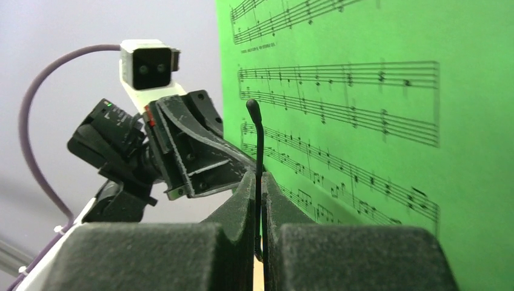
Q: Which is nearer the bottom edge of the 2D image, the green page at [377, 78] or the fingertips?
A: the fingertips
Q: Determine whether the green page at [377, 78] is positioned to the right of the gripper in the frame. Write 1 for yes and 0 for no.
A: 1
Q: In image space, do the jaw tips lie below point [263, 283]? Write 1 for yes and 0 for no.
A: 0
